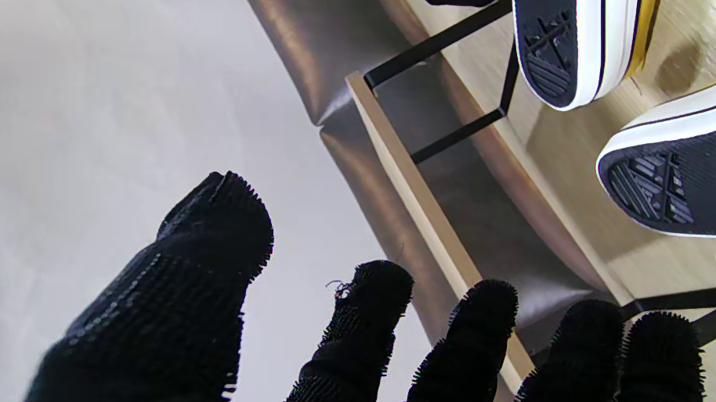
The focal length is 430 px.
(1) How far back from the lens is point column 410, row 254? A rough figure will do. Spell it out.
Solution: fifty-six centimetres
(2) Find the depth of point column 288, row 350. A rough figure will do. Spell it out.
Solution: fifty-three centimetres
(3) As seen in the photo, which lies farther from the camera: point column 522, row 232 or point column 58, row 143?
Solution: point column 58, row 143
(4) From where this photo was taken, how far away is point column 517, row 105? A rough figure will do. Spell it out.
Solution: forty-seven centimetres
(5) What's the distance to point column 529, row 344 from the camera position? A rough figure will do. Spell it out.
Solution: forty-eight centimetres
